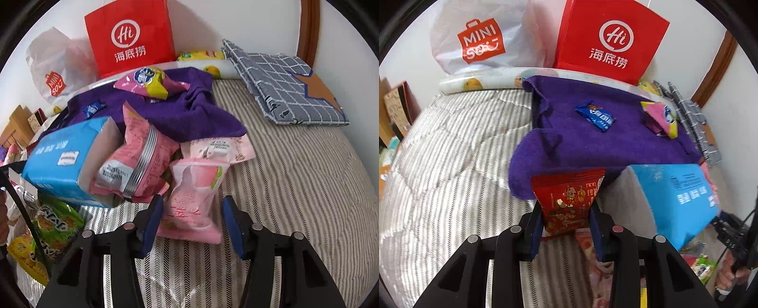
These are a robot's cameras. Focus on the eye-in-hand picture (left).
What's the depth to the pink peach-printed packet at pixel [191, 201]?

Approximately 0.108 metres.

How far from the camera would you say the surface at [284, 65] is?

Approximately 0.276 metres.

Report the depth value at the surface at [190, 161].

Approximately 0.122 metres.

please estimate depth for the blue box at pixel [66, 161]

Approximately 0.091 metres.

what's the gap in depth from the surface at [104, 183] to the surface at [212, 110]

Approximately 0.058 metres.

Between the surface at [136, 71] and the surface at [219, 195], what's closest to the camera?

The surface at [219, 195].

